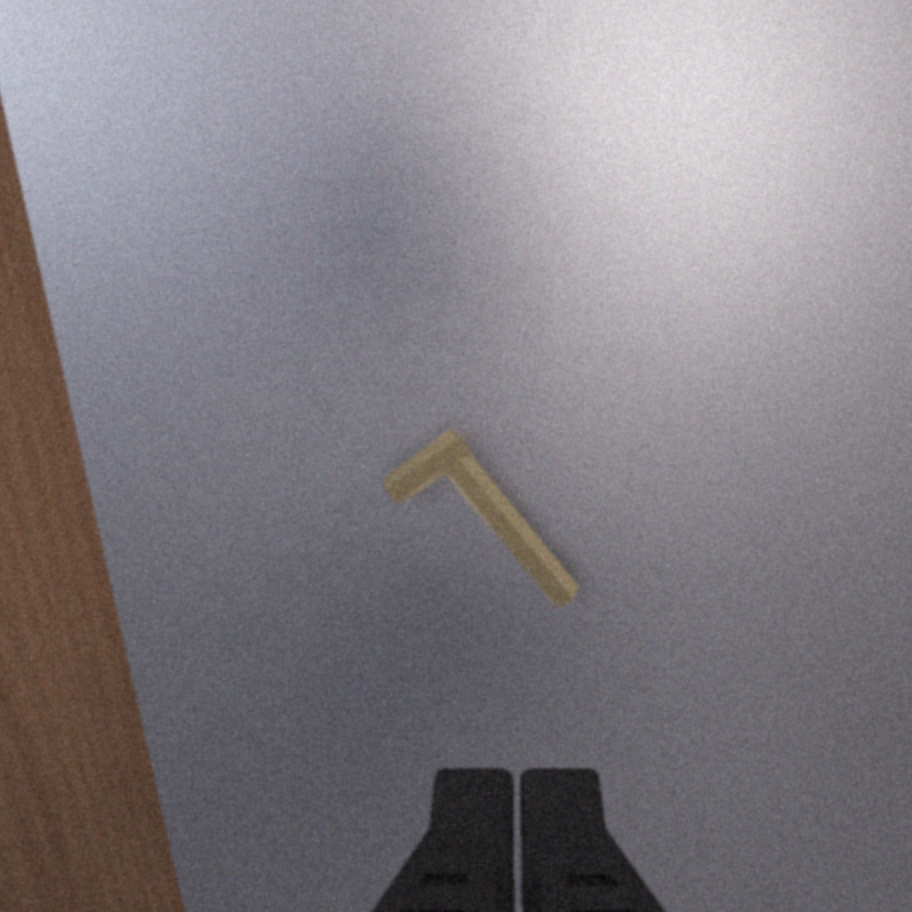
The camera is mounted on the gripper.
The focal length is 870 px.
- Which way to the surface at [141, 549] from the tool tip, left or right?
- Left.
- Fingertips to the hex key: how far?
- 8.5 centimeters.
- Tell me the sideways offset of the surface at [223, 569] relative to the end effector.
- Left 6.7 centimeters.
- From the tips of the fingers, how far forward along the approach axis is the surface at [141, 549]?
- 9.3 centimeters.
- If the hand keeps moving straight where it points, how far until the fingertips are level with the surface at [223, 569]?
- 9.2 centimeters.
